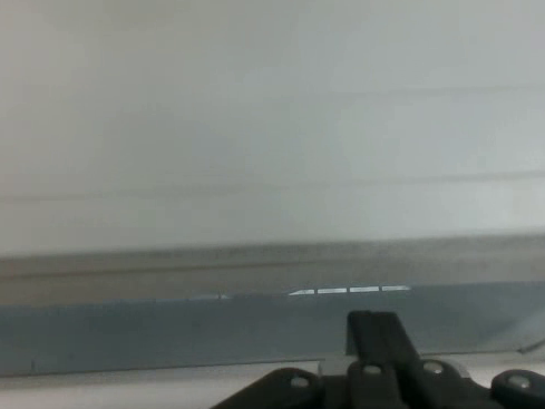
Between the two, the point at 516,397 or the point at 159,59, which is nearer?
the point at 516,397

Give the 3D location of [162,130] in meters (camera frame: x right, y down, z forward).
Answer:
(-0.039, -0.026, 0.239)

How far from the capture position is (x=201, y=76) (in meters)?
0.247

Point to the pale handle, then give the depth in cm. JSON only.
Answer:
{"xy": [41, 407], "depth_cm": 21.9}

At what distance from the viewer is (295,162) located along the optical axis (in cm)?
23.5

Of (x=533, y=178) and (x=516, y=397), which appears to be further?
(x=533, y=178)

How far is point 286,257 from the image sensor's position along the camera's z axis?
0.233m

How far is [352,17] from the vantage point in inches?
10.12

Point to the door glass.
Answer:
(130, 333)

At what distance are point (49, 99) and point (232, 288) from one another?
0.311 ft

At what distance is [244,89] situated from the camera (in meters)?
0.245

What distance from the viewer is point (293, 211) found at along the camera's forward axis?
228mm

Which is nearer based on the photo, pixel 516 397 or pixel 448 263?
pixel 516 397

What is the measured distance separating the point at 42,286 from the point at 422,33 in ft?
0.546

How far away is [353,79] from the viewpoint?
24.7cm

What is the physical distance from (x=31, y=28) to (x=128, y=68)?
0.041 m

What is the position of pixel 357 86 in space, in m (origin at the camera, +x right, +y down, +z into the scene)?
(0.031, -0.043, 0.246)

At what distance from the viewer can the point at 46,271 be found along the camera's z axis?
230 mm

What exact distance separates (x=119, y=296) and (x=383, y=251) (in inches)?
3.91
